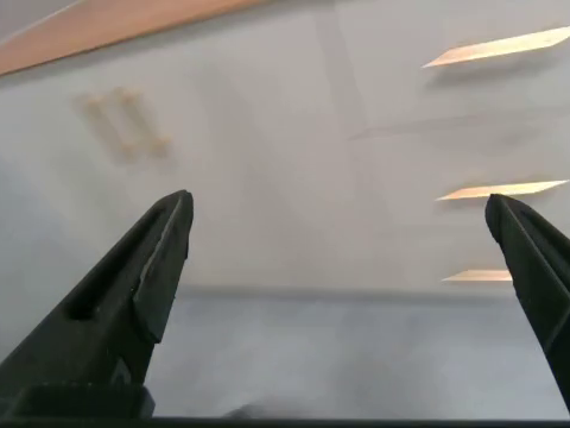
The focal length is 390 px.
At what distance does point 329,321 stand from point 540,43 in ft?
2.35

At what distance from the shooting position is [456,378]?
75.0cm

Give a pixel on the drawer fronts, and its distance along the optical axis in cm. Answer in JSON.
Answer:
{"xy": [494, 119], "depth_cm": 47.2}

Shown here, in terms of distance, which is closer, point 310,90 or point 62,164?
point 310,90

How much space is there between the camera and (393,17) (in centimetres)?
42.5

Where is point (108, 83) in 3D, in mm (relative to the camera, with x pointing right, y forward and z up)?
(-261, 595, 194)

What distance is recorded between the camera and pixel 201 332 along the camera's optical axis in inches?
40.88

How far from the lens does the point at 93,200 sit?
81.5 cm

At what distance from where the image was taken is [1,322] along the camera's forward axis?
91.4 centimetres

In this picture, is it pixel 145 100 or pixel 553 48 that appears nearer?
pixel 553 48

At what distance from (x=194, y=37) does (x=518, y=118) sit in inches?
16.67

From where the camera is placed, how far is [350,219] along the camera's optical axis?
2.165 ft

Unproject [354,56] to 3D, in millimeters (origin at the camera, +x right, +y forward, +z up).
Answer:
(85, 468, 193)

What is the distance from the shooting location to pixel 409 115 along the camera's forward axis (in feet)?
1.64

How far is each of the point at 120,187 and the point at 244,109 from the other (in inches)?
13.15

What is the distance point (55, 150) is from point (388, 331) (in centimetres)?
76.6

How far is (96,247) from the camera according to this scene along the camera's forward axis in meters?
0.95

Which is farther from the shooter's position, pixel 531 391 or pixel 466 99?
pixel 531 391
